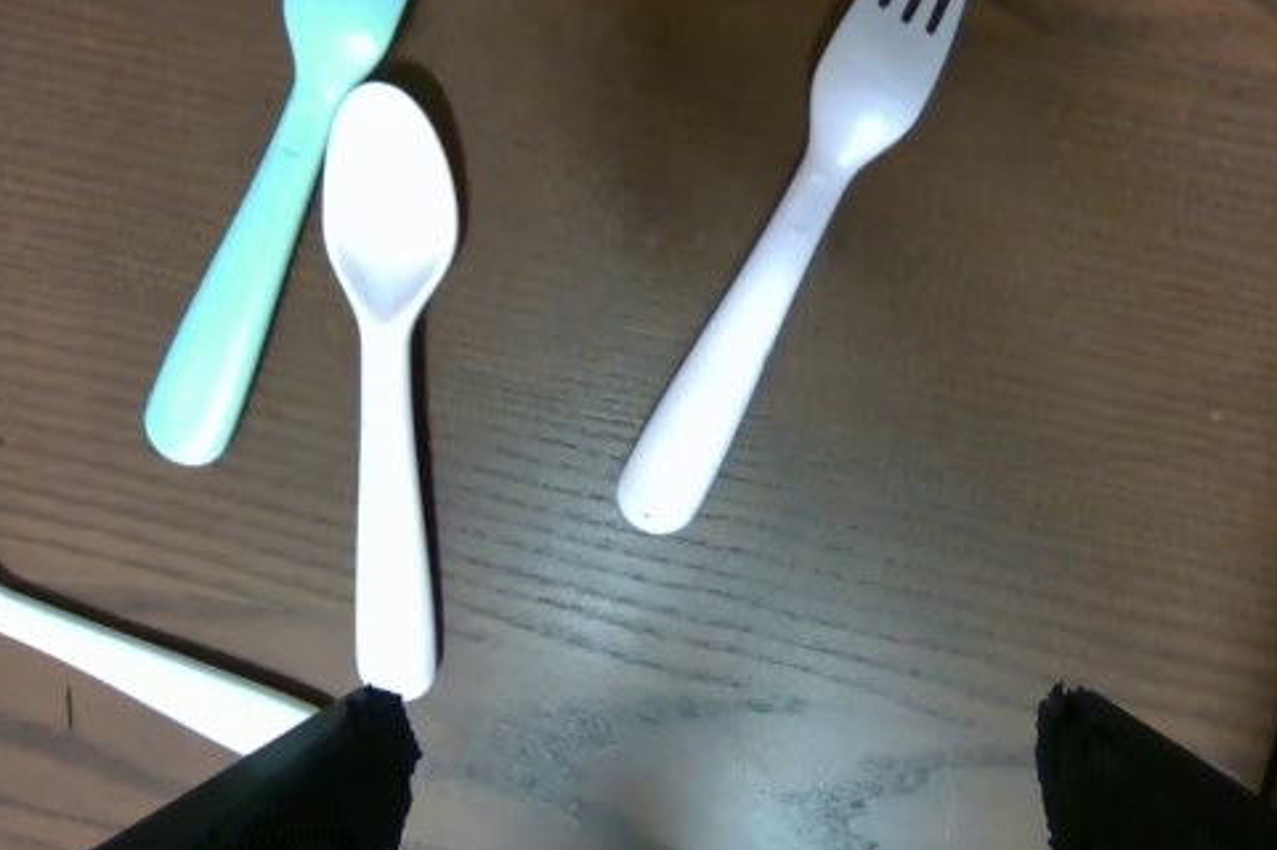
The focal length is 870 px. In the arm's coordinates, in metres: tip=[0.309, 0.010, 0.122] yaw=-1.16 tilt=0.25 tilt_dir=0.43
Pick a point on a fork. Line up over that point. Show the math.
Fork: at (882, 59)
Going straight down, the gripper lands at: (715, 460)
Offset right in the picture ≈ 0.036 m
Offset up in the picture ≈ 0.096 m
Picture right, in the arm's axes = (cos(yaw), sin(yaw)) = (cos(-1.16), sin(-1.16)) = (0.399, -0.917)
Picture up, in the arm's axes = (-sin(yaw), cos(yaw)) = (0.917, 0.399)
Move = offset right * picture right + offset up * picture up = 0.036 * (0.399, -0.917) + 0.096 * (0.917, 0.399) = (0.102, 0.005) m
Goal = tip + move = (0.309, 0.010) + (0.102, 0.005) = (0.411, 0.015) m
Distance to move = sqrt(0.102^2 + 0.005^2) = 0.102 m
Lined up already (within 0.02 m)? 0.102 >= 0.02, so no
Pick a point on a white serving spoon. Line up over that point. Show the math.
White serving spoon: at (394, 221)
Going straight down, the gripper lands at: (715, 460)
Offset right in the picture ≈ -0.077 m
Offset up in the picture ≈ 0.059 m
Picture right, in the arm's axes = (cos(yaw), sin(yaw)) = (cos(-1.16), sin(-1.16)) = (0.399, -0.917)
Picture up, in the arm's axes = (-sin(yaw), cos(yaw)) = (0.917, 0.399)
Move = offset right * picture right + offset up * picture up = -0.077 * (0.399, -0.917) + 0.059 * (0.917, 0.399) = (0.023, 0.094) m
Goal = tip + move = (0.309, 0.010) + (0.023, 0.094) = (0.332, 0.104) m
Distance to move = sqrt(0.023^2 + 0.094^2) = 0.097 m
Lined up already (within 0.02 m)? 0.097 >= 0.02, so no
